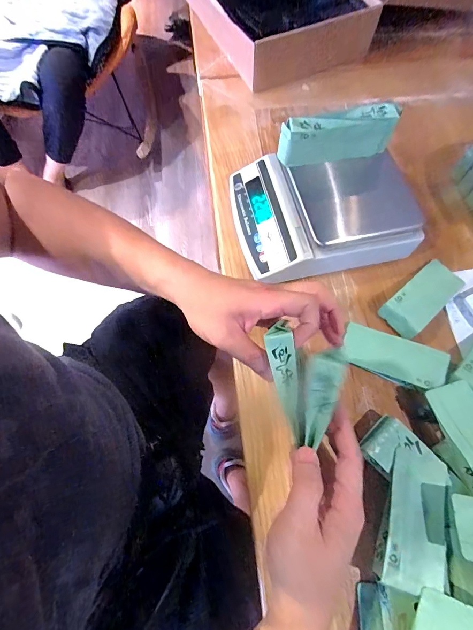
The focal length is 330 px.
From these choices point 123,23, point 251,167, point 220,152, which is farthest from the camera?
point 123,23

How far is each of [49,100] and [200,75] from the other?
24.83 inches

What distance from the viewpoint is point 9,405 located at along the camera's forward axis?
0.243 metres

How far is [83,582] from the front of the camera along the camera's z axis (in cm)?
28.9

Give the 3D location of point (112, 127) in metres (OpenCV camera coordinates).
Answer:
(-0.510, -0.775, 1.380)

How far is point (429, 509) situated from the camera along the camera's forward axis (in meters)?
0.350

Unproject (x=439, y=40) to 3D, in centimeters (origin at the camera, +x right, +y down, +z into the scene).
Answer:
(41.8, -56.7, 69.1)

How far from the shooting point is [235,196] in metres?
0.518

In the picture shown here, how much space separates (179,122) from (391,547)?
5.964ft

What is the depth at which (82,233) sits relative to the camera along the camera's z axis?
33.3 cm

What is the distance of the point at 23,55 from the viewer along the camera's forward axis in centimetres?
98.9

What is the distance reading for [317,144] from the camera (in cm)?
44.4

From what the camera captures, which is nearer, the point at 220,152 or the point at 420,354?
the point at 420,354

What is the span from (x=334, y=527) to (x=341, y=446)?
0.058 m

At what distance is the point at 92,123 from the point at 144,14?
3.727 feet

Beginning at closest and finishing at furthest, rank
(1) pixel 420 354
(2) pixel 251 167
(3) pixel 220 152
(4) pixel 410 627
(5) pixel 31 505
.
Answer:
(5) pixel 31 505
(4) pixel 410 627
(1) pixel 420 354
(2) pixel 251 167
(3) pixel 220 152

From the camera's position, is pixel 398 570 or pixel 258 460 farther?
pixel 258 460

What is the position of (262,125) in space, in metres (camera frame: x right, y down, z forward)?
(0.047, -0.342, 0.606)

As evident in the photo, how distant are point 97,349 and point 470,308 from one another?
572mm

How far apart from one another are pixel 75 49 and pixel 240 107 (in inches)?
30.69

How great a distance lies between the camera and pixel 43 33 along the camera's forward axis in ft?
3.338

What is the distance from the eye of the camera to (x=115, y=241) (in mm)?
333

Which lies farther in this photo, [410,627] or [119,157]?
[119,157]
